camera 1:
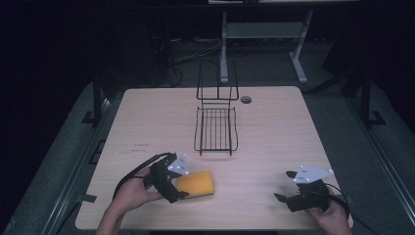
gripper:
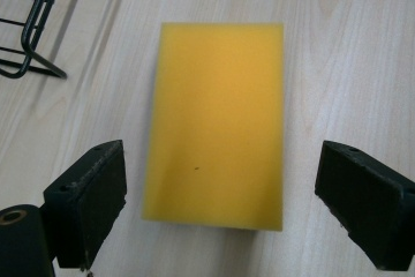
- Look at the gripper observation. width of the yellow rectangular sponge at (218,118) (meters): 0.067
